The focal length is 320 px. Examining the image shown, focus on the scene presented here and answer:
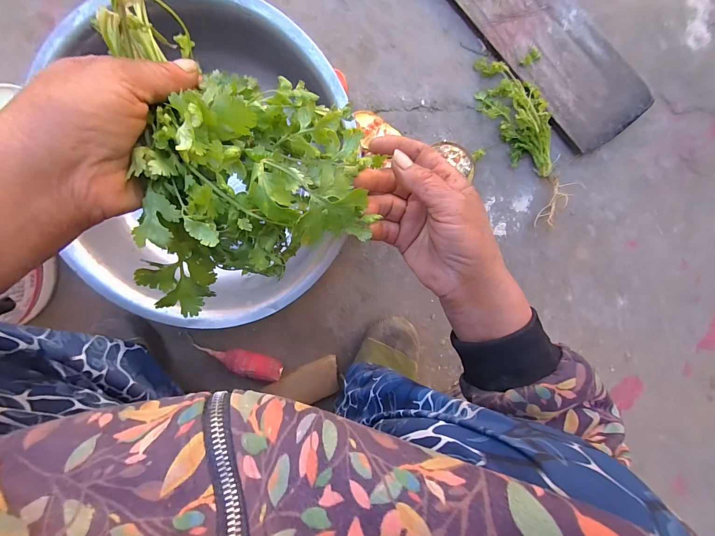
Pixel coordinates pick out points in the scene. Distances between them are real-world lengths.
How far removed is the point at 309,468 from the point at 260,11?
14.96 inches

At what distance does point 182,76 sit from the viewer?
0.201m

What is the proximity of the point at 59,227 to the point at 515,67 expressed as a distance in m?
0.499

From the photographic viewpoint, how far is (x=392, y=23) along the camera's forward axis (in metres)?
0.418

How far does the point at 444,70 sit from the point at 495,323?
0.354 meters

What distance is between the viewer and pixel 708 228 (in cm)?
46.7

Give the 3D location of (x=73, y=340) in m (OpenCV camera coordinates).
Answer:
(-0.299, 0.076, 0.336)

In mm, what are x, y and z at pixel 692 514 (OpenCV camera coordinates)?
(597, 439, 570)

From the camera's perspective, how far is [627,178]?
448 millimetres

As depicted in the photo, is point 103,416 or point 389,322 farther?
point 389,322

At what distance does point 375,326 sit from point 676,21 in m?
0.563

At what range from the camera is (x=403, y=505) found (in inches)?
4.88

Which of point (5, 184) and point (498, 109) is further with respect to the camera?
point (498, 109)

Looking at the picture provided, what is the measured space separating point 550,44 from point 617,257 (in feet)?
1.023

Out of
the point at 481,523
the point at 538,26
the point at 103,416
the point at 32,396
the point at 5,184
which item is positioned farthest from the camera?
the point at 538,26

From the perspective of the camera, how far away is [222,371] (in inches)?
19.13

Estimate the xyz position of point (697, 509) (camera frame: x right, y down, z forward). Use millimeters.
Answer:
(605, 429, 569)

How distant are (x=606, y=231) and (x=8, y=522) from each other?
0.622 meters

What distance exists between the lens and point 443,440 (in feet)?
0.598

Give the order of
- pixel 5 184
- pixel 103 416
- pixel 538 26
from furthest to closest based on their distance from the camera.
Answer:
pixel 538 26, pixel 103 416, pixel 5 184

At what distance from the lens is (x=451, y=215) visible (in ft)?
0.742

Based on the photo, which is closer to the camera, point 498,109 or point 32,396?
point 32,396

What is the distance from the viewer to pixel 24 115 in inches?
5.51
